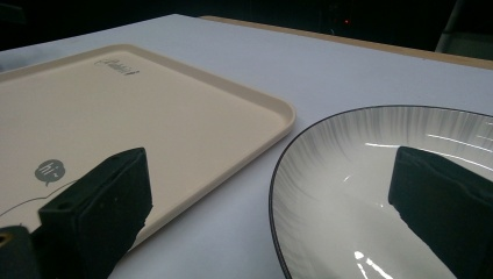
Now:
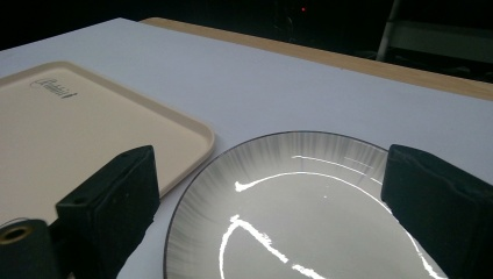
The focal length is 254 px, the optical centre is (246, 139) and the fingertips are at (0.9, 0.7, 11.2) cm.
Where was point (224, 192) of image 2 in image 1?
[319, 167]
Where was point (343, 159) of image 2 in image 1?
[468, 137]
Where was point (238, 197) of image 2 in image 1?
[335, 174]
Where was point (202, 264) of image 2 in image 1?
[307, 244]
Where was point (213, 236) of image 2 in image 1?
[313, 214]
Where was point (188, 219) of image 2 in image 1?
[287, 189]
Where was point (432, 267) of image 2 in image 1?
out of view
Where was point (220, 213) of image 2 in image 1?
[317, 189]
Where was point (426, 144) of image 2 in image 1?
out of view
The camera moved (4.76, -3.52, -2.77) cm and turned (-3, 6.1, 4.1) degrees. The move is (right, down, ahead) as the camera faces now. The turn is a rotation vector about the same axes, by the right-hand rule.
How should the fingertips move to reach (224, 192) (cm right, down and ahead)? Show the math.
Same point in image 1: (319, 167)
Lens distortion: small
Corrected for the turn = (319, 167) rotated by (3, -6.1, -4.1) degrees = (292, 149)
Disparity in x = 292 - 224 = 68 px
Pixels from centre = 292 - 246 = 46 px
Depth = (focal length * move right - pixels from centre * move ahead) / disparity = (254 * 4.76 - 46 * (-2.77)) / 68 = (1209.04 - (-127.42)) / 68 = 1336.46 / 68 = 19.7 cm
Right of the camera = (x - centre x) * depth / focal length = (224 - 246) * 19.7 / 254 = -1.7 cm
Down from the camera = (y - centre y) * depth / focal length = (192 - 139) * 19.7 / 254 = 4.1 cm
From the fingertips = (right, down, depth) - fingertips = (-1.7, 4.1, 19.7) - (0.9, 0.7, 11.2) = (-2.6, 3.4, 8.5) cm
Between the fingers? no
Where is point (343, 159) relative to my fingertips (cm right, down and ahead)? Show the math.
Same point in image 1: (468, 137)
Lens distortion: small
Corrected for the turn = (468, 137) rotated by (3, -6.1, -4.1) degrees = (424, 111)
Disparity in x = 424 - 343 = 81 px
Pixels from centre = 424 - 246 = 178 px
Depth = (focal length * move right - pixels from centre * move ahead) / disparity = (254 * 4.76 - 178 * (-2.77)) / 81 = (1209.04 - (-493.06)) / 81 = 1702.1 / 81 = 21.0 cm
Right of the camera = (x - centre x) * depth / focal length = (343 - 246) * 21.0 / 254 = 8.0 cm
Down from the camera = (y - centre y) * depth / focal length = (159 - 139) * 21.0 / 254 = 1.7 cm
From the fingertips = (right, down, depth) - fingertips = (8.0, 1.7, 21.0) - (0.9, 0.7, 11.2) = (7.1, 1.0, 9.8) cm
Between the fingers? no
